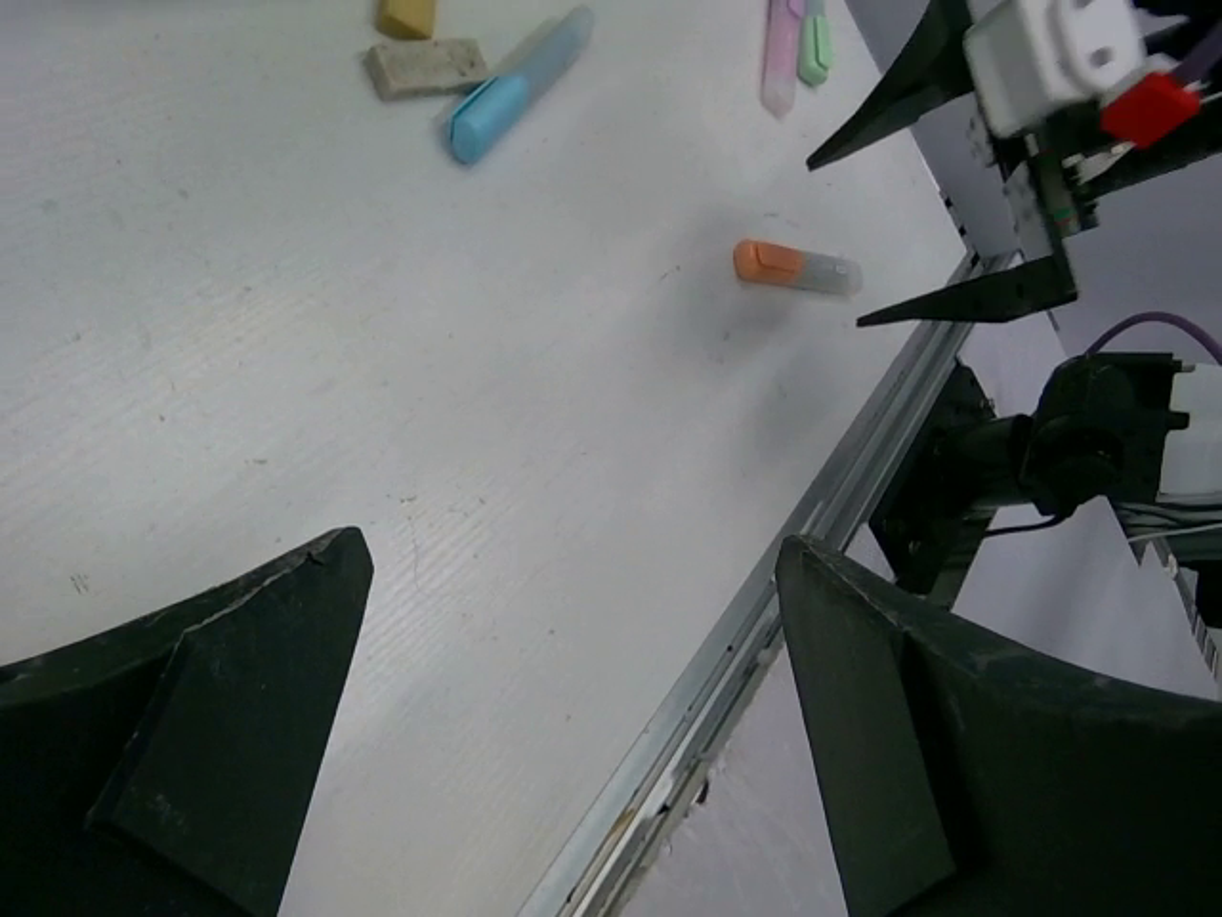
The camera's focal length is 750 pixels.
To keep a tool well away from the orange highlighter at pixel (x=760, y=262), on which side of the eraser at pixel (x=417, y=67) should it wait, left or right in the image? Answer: Left
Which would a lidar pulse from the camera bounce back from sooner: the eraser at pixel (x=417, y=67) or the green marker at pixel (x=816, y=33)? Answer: The eraser
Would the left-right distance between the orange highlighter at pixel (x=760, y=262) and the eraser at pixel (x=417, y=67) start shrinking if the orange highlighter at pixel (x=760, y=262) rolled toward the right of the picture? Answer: No
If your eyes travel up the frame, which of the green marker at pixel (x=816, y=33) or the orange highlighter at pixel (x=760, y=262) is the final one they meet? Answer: The green marker
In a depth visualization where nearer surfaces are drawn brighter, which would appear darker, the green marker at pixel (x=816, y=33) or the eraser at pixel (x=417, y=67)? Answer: The green marker
